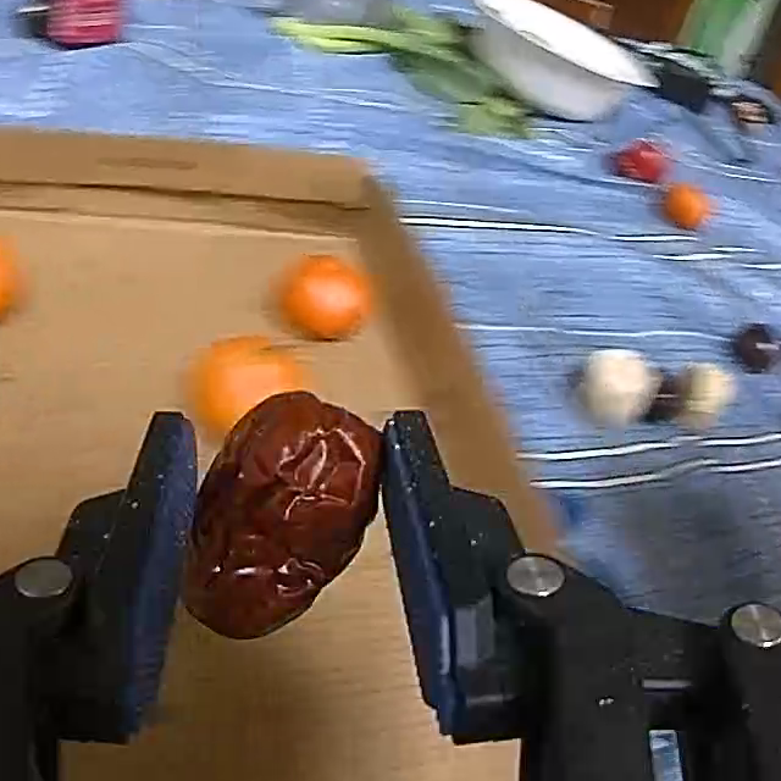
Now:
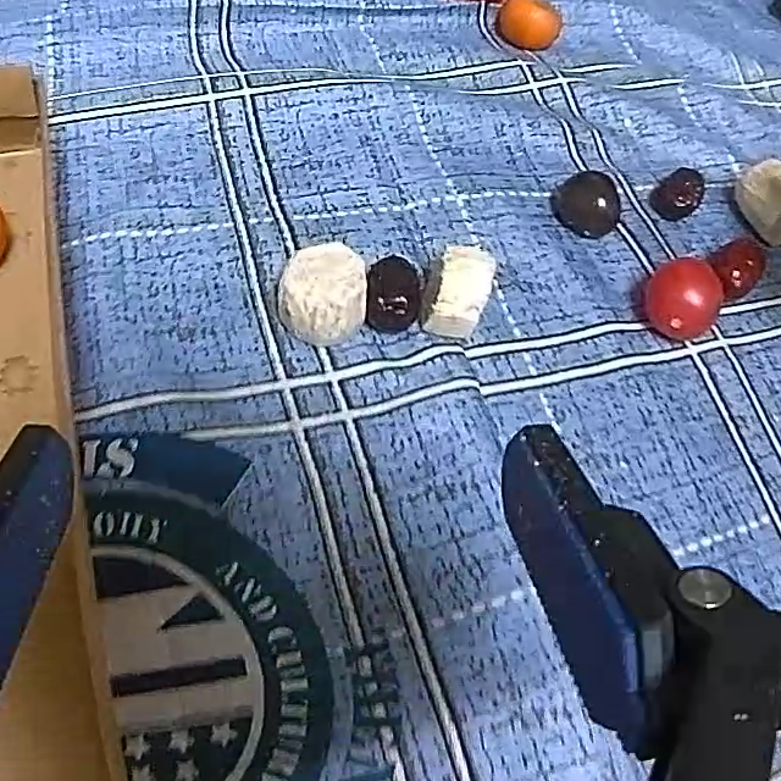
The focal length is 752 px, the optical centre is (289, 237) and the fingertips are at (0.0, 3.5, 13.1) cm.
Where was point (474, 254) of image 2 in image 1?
[712, 372]
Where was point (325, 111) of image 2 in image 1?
[565, 252]
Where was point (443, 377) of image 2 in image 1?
[697, 456]
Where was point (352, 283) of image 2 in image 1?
[639, 381]
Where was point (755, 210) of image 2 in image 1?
out of view
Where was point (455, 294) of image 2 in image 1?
[703, 397]
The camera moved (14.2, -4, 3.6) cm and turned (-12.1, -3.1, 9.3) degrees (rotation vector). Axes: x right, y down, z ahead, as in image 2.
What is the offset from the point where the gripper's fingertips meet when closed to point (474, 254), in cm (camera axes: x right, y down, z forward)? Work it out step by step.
In image 1: (712, 372)
Lens distortion: too large to triangulate
Estimated depth ≈ 24.1 cm
Right of the camera = (x − centre x) × depth / focal length = (474 − 289) × 24.1 / 752 = 5.9 cm
Down from the camera = (y − centre y) × depth / focal length = (254 − 237) × 24.1 / 752 = 0.5 cm
Offset = (right, down, depth) − fingertips = (5.9, 0.5, 24.1) − (0.0, 3.5, 13.1) = (5.9, -3.0, 11.0) cm
Between the fingers? no
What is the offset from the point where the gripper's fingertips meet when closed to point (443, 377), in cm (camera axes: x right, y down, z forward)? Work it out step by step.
In image 1: (697, 456)
Lens distortion: too large to triangulate
Estimated depth ≈ 23.5 cm
Right of the camera ≈ 4.9 cm
Down from the camera ≈ 4.5 cm
Offset = (right, down, depth) − fingertips = (4.9, 4.5, 23.5) − (0.0, 3.5, 13.1) = (4.9, 1.0, 10.4) cm
Between the fingers? no
